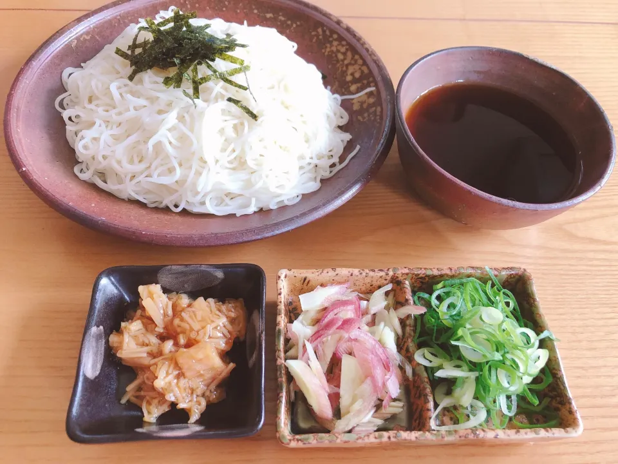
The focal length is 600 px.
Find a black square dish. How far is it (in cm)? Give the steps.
Pixel: (114, 376)
Edge pixels: (66, 417), (263, 305)
Apparent span = sqrt((263 - 66)**2 + (417 - 305)**2) = 227 px
Real span ~ 10.9 cm
Distance from the camera = focal length * real span / apparent span = 600 * 10.9 / 227 = 28.8 cm
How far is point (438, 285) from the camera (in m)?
0.315
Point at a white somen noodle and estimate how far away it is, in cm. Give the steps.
Pixel: (205, 133)
Edge pixels: (65, 123), (349, 136)
Apparent span = sqrt((349 - 65)**2 + (136 - 123)**2) = 284 px
Real span ~ 16.6 cm
Distance from the camera = focal length * real span / apparent span = 600 * 16.6 / 284 = 35.1 cm
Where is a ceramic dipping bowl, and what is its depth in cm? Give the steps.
Pixel: (524, 87)
Edge pixels: (397, 118), (613, 147)
Apparent span = sqrt((613 - 397)**2 + (147 - 118)**2) = 218 px
Real span ~ 12.9 cm
Distance from the camera = focal length * real span / apparent span = 600 * 12.9 / 218 = 35.5 cm
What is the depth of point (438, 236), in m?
0.367
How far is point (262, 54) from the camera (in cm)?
37.4
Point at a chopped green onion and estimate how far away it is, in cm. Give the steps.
Pixel: (483, 356)
Edge pixels: (439, 283), (525, 427)
Apparent span = sqrt((525 - 439)**2 + (427 - 283)**2) = 168 px
Real span ~ 8.2 cm
Distance from the camera = focal length * real span / apparent span = 600 * 8.2 / 168 = 29.3 cm
